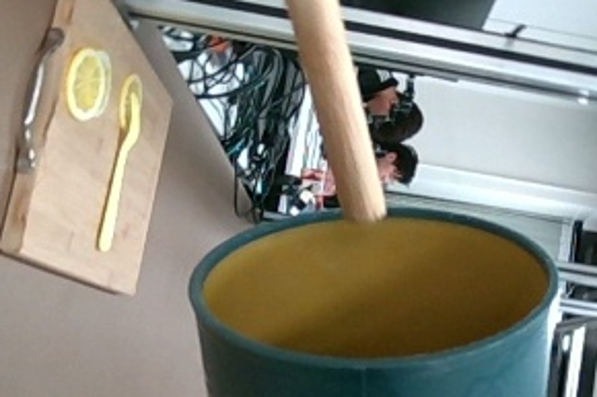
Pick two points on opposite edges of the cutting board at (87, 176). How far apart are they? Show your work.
Physical size ≈ 24.0 cm
Edge pixels: (65, 274), (123, 21)
Size in the image = √((123 - 65)² + (274 - 21)²) = 260 px
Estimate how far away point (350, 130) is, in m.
0.170
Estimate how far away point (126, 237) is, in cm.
85.0
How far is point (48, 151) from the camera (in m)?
0.620
